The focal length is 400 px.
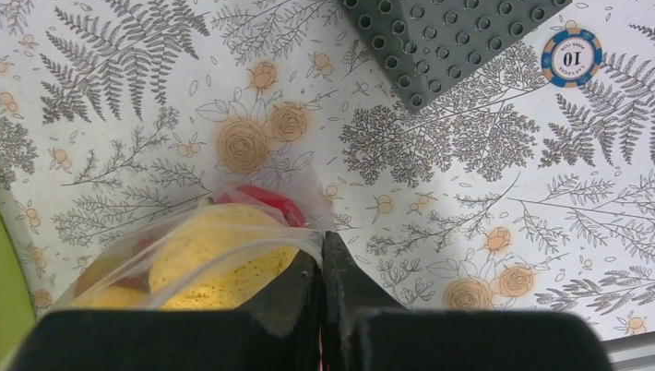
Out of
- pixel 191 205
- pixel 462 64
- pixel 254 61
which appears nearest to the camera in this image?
pixel 462 64

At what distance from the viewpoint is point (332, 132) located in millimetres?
305

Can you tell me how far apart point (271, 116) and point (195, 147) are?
0.218 feet

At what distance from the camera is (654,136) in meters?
0.288

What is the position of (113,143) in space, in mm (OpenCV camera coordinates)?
(-173, -34, 320)

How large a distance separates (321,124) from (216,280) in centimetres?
16.2

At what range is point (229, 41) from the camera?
297 millimetres

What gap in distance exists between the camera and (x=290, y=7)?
28.8 cm

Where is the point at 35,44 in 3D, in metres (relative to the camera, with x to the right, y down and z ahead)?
(-0.227, -0.109, 0.307)

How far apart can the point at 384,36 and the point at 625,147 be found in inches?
7.73

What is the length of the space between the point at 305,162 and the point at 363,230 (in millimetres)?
70

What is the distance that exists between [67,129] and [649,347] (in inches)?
19.95

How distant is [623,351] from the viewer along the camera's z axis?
0.325 meters

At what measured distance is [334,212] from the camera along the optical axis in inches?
12.54

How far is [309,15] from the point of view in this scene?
28.9 cm

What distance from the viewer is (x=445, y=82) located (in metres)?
0.281

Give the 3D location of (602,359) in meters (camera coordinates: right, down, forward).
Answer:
(0.022, 0.014, 0.031)

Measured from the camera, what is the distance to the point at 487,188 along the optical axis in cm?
30.5

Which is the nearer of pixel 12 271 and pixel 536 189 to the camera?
pixel 536 189

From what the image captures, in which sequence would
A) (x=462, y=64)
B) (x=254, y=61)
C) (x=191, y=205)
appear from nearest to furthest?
(x=462, y=64), (x=254, y=61), (x=191, y=205)

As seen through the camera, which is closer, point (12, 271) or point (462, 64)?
point (462, 64)

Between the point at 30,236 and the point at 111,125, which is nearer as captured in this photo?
the point at 111,125

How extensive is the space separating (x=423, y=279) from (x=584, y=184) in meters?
0.141
